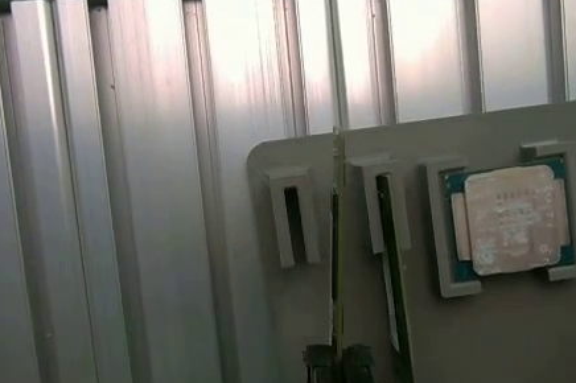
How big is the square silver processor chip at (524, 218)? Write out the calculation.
Real size ≈ 4.7 cm
Opposite edges: (455, 226), (566, 214)
Size in pixels = √((566 - 455)² + (226 - 214)²) = 112 px
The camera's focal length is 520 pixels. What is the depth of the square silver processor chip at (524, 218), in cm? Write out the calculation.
Distance from the camera = focal length × real size / size in pixels = 520 × 4.7 / 112 = 21.8 cm
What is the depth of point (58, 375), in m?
0.23
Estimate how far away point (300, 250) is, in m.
0.21
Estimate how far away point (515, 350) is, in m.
0.23
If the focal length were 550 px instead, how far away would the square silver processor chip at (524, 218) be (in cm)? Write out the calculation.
Distance from the camera = focal length × real size / size in pixels = 550 × 4.7 / 112 = 23.1 cm
